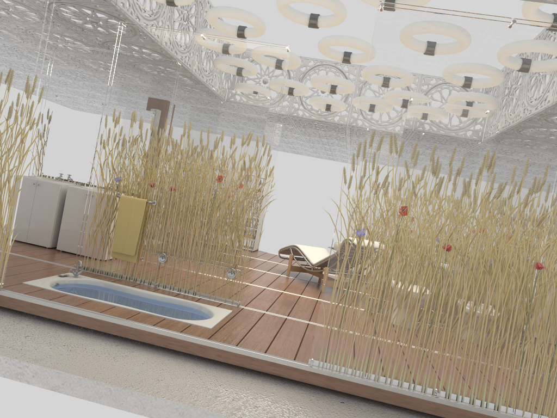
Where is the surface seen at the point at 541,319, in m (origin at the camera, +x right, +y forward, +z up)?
(1.73, 3.18, -0.73)

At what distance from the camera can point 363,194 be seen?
3.36 m

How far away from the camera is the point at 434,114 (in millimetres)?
3289

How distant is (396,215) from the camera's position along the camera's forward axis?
10.9 ft

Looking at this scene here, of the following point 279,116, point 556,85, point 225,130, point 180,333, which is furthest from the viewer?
point 279,116

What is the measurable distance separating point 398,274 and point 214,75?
2.75m

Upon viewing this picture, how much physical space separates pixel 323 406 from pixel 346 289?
2.59ft

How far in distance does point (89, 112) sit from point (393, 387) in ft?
16.7

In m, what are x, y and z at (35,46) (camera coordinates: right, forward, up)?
(-1.88, 3.74, 1.26)

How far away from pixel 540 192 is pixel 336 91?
509 centimetres

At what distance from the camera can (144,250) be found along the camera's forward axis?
4686 millimetres

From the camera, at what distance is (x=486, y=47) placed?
324cm

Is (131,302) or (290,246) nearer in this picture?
(131,302)

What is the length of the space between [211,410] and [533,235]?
233 cm

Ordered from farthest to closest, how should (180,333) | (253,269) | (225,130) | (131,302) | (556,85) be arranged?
(253,269)
(225,130)
(131,302)
(180,333)
(556,85)

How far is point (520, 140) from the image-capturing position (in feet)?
10.5

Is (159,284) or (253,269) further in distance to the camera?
(253,269)

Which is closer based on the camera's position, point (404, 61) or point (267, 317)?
point (404, 61)

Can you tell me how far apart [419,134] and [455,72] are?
0.48m

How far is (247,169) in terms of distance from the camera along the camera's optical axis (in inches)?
187

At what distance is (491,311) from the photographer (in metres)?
3.22

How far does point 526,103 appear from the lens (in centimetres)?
320

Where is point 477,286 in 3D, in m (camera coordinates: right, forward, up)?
(1.34, 3.24, -0.52)
